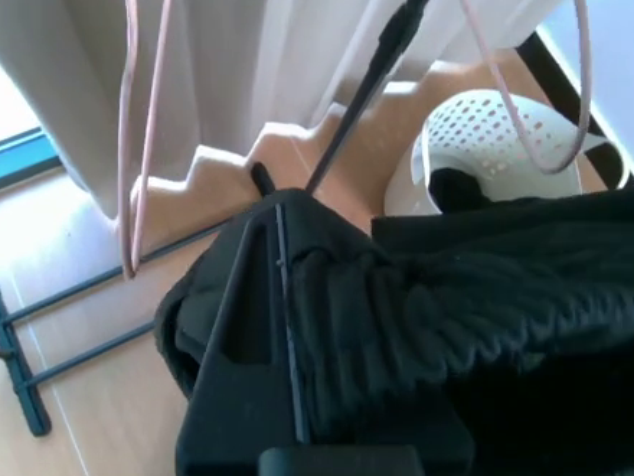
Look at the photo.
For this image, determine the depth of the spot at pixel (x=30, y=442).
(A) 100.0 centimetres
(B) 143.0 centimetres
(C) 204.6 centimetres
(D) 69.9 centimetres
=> A
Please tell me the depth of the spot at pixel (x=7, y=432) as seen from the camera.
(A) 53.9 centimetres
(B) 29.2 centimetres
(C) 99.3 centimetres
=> C
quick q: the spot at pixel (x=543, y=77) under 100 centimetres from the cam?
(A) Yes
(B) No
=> B
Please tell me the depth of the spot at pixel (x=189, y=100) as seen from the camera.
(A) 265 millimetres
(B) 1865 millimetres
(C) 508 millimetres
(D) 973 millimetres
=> D
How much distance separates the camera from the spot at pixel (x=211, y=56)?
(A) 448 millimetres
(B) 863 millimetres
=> B
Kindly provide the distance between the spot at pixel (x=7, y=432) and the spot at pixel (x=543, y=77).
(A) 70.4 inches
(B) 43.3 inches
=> A
